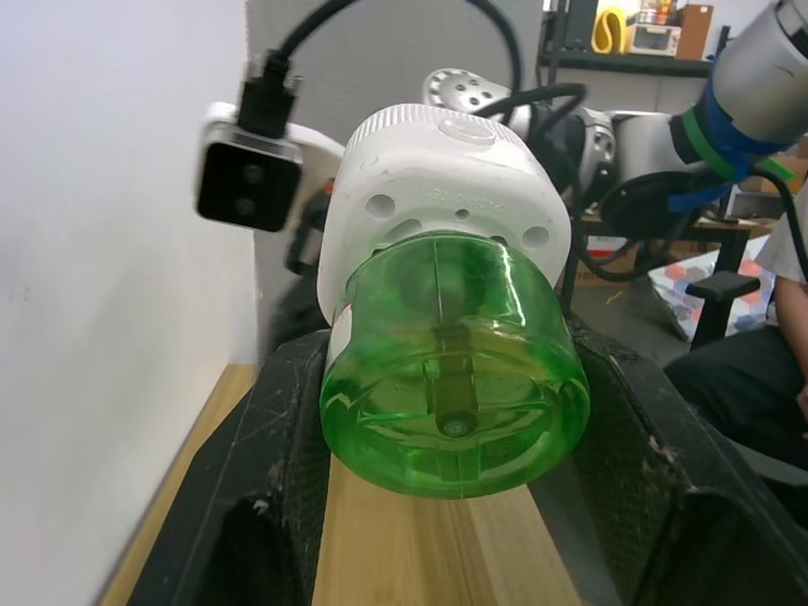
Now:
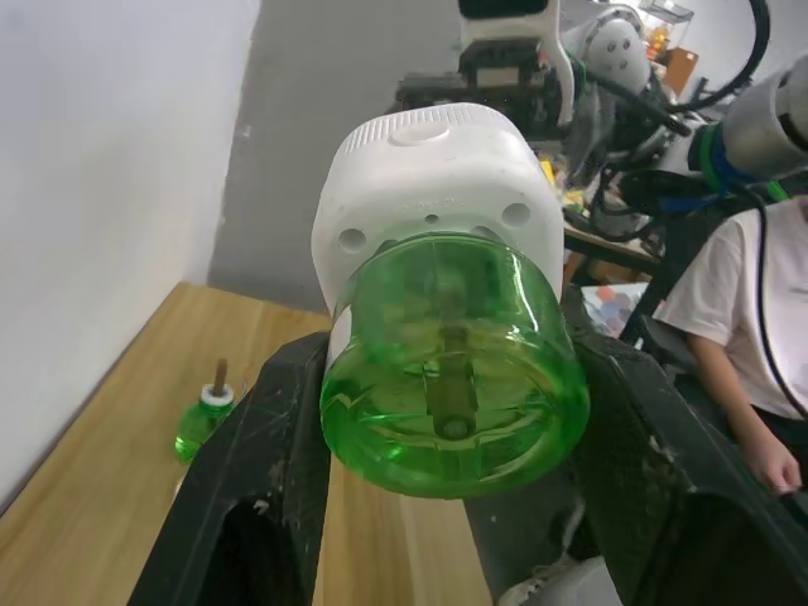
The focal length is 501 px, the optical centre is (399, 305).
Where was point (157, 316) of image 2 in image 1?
[210, 403]
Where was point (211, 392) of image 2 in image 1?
hidden
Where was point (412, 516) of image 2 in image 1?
[501, 571]
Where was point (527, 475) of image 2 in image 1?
on the gripper
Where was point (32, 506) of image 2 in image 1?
out of view
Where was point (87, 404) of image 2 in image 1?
[152, 509]
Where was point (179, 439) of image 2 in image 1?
hidden
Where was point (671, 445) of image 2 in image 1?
on the gripper
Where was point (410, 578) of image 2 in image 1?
out of view
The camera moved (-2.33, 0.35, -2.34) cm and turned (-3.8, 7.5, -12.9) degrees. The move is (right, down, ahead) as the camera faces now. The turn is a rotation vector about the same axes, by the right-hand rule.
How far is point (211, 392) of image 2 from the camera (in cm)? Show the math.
Same point in image 1: hidden, so can't triangulate
Depth by eye ≈ 30.9 cm
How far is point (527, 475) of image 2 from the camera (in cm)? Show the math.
Same point in image 1: it moves with the camera, so can't triangulate
Depth by eye ≈ 8.2 cm
